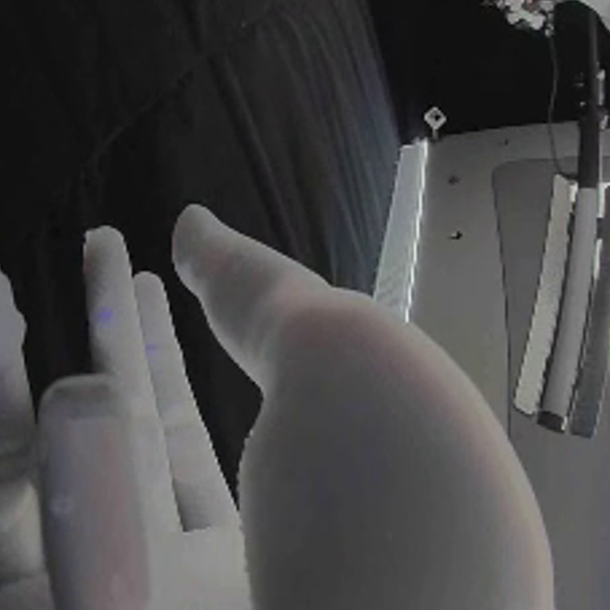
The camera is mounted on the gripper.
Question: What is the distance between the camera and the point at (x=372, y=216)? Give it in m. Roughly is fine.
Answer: around 2.16 metres

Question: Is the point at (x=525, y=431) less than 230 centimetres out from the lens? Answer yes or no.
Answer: yes

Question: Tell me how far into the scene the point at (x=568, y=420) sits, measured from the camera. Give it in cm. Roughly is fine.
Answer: around 46 centimetres

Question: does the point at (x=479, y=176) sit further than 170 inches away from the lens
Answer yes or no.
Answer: no

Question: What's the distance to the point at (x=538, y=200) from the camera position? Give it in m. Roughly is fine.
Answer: around 2.03 metres

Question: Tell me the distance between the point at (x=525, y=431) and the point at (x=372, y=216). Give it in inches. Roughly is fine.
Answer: around 51 inches

